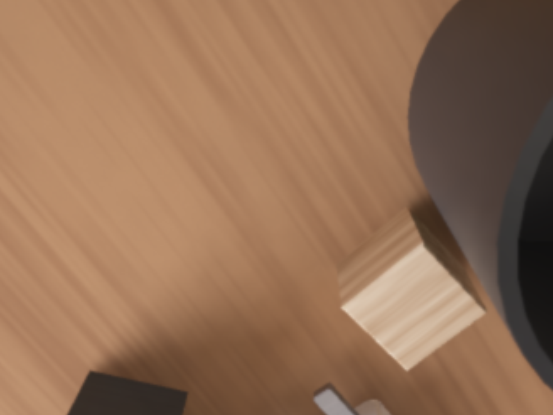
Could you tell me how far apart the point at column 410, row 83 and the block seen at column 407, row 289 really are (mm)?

53

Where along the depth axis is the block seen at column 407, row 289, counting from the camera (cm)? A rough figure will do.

16

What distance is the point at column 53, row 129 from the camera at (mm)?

174

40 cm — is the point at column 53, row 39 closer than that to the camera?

yes

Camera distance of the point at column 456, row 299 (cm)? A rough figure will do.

16

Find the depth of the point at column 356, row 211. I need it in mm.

180

